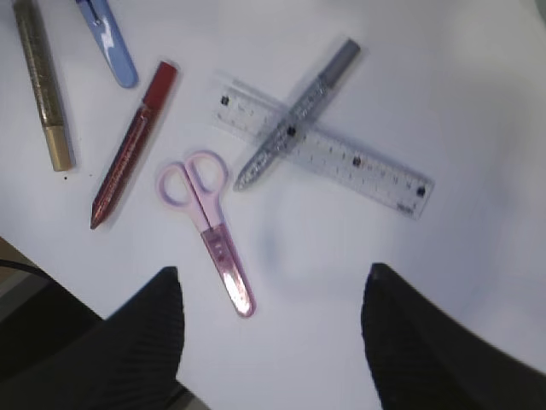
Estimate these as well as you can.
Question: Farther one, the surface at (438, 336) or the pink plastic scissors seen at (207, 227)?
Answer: pink plastic scissors seen at (207, 227)

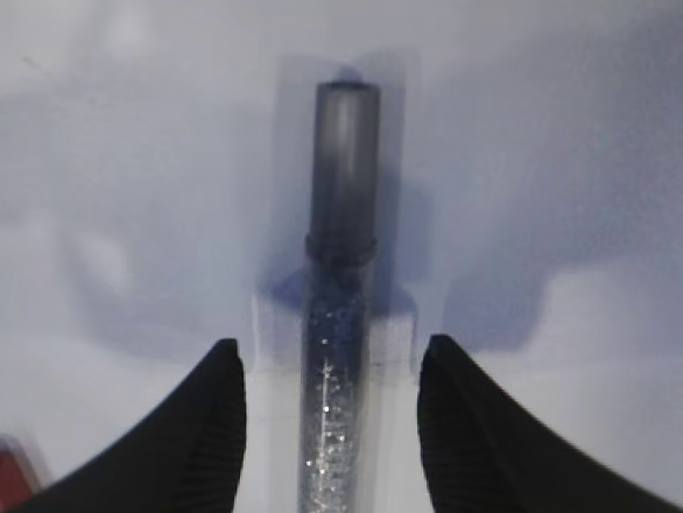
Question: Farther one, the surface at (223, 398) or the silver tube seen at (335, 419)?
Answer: silver tube seen at (335, 419)

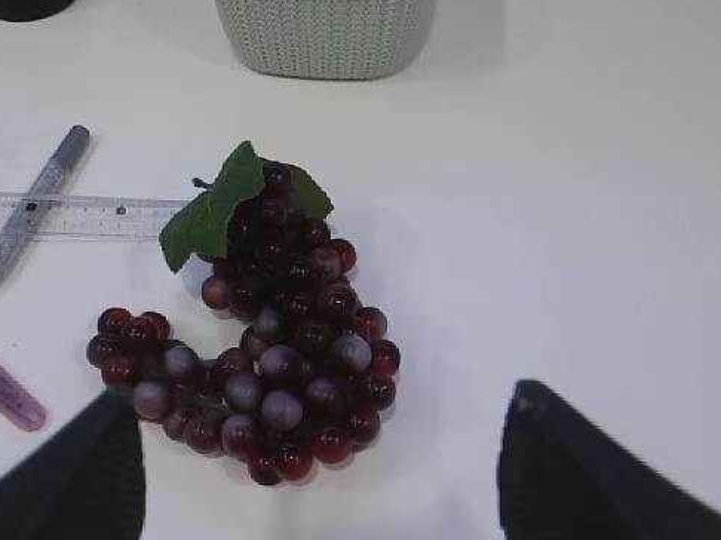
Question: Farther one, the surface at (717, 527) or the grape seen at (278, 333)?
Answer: grape seen at (278, 333)

